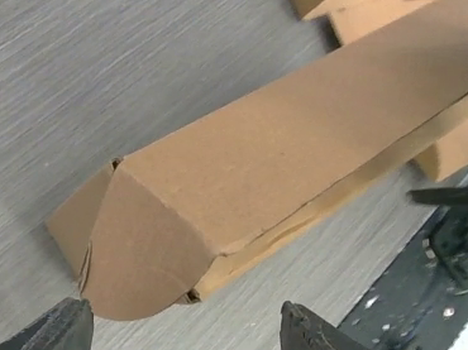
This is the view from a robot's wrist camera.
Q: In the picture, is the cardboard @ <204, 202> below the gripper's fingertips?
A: no
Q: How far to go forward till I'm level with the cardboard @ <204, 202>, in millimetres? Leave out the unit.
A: 30
